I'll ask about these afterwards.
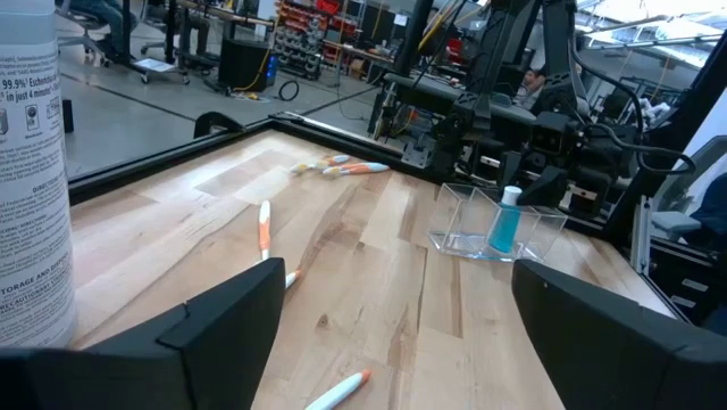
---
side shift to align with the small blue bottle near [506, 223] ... Right 16.1 cm.
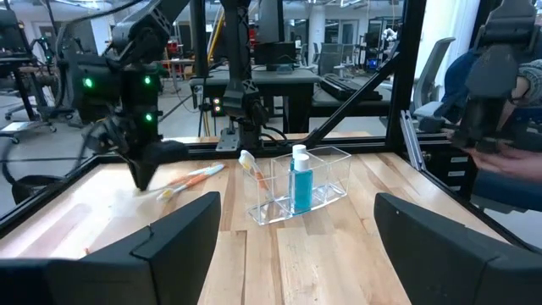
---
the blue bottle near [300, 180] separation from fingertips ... 30.5 cm.
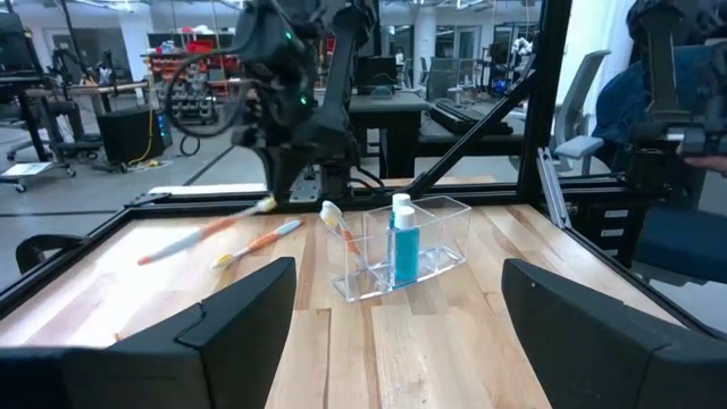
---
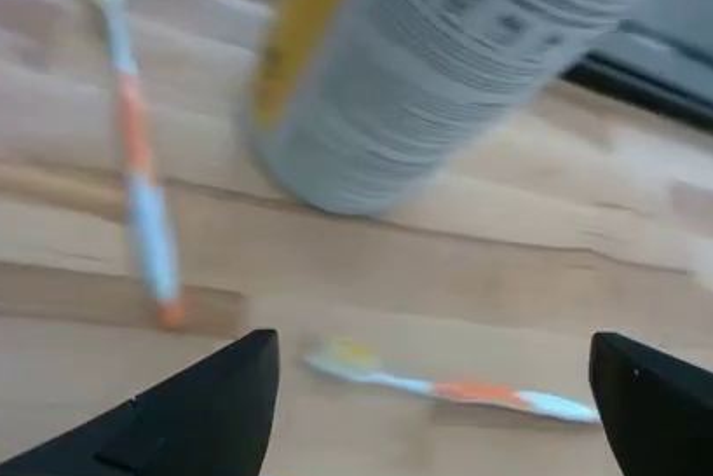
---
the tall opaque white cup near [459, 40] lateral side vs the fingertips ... Right.
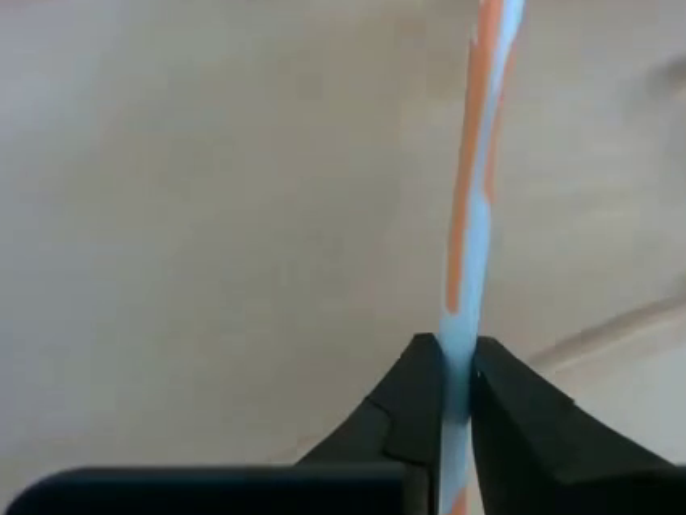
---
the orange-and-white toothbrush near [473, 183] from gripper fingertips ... 6.3 cm.
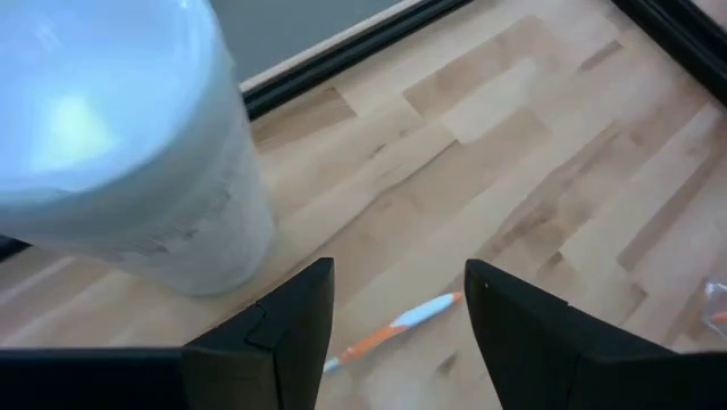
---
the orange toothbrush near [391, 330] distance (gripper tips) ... 20.5 cm.
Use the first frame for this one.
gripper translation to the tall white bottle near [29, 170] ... Left 16.7 cm; up 1.4 cm; forward 6.7 cm.
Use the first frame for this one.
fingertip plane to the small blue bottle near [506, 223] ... 32.4 cm.
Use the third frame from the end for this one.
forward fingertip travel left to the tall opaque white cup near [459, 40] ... 9.6 cm.
